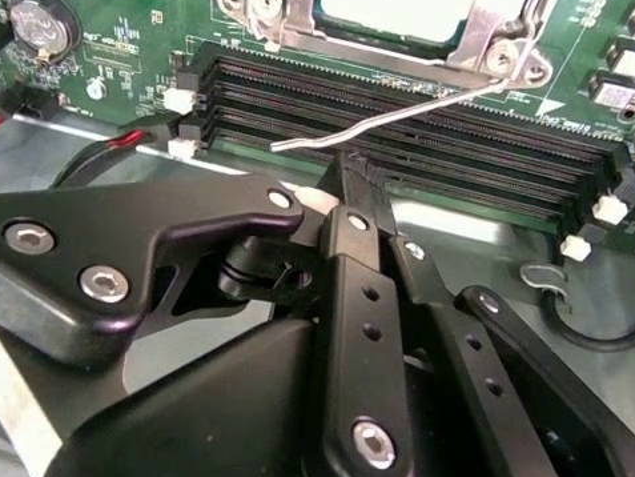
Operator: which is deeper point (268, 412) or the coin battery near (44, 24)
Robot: the coin battery near (44, 24)
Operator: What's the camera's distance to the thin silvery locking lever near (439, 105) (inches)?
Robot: about 6.6 inches
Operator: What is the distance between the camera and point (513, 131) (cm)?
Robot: about 16.7 centimeters
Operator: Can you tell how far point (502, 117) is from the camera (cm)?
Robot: about 16.8 centimeters
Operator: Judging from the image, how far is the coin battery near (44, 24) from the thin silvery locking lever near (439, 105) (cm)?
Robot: about 13.4 centimeters
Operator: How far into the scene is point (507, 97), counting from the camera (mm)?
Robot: about 165 millimeters
